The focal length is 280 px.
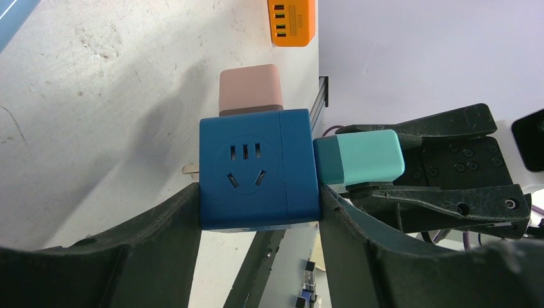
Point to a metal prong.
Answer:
(190,170)

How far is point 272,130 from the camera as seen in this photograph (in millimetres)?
142

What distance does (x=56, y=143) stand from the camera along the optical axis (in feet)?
0.414

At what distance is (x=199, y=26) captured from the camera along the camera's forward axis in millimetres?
212

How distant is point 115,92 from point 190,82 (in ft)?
0.225

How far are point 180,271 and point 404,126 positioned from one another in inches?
6.14

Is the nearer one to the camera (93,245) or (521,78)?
(93,245)

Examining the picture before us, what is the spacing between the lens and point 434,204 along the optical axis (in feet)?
0.545

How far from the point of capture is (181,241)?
11.0 cm

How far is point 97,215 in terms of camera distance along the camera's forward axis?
15.1 cm

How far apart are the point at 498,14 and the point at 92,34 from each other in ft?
2.248

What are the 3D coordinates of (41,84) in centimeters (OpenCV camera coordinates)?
(-9.8, -3.1, 11.7)

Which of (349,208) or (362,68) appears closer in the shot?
(349,208)

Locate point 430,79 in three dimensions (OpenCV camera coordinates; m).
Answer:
(0.374, -0.183, 0.645)

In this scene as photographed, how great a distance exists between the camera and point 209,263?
0.280m

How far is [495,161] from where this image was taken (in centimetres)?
19.5

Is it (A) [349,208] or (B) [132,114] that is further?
(B) [132,114]

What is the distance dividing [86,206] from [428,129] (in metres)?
0.214
